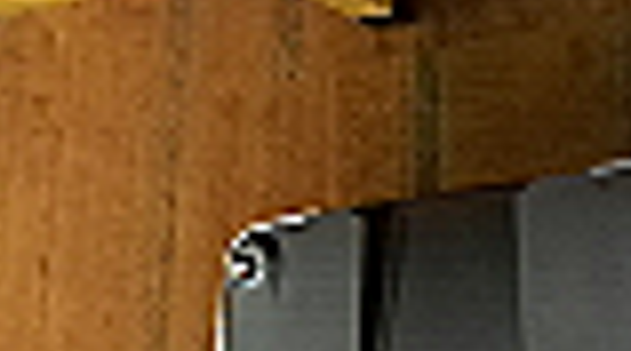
depth from camera for point (x=43, y=139)
Round it. Write numbers in words.
One hundred eighty-six centimetres.
Is point (x=155, y=115) located more distant from the camera compared to point (x=531, y=51)?
Yes.
point (x=347, y=3) further than 200 centimetres from cam
No.
Between point (x=187, y=123) and point (x=459, y=107), which is nearer the lens?
Point (x=459, y=107).
Could you work out the distance between point (x=187, y=123) and point (x=531, y=51)? Round it. Write numbers in words.
Seventy-six centimetres.
